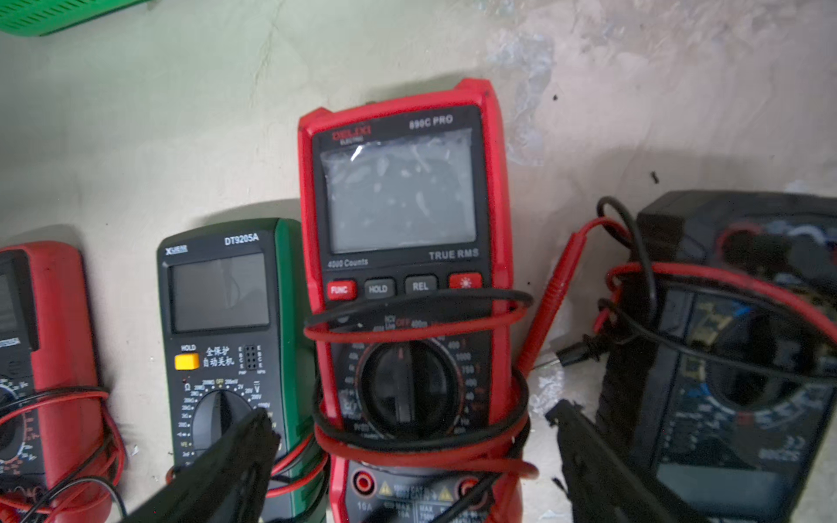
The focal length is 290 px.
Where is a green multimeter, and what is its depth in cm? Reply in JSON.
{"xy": [222, 294], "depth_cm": 15.5}
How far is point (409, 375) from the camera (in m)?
0.11
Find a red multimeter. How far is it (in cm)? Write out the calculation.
Position in the image: (403, 195)
Edges: (315, 315), (518, 292)
Span in pixels = √((518 - 315)² + (315 - 292)²) = 204 px
Real span ≈ 7.6 cm
Distance = focal length · real span / span in pixels = 290 · 7.6 / 204 = 10.8 cm
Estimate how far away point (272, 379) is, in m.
0.15
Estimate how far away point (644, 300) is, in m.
0.10
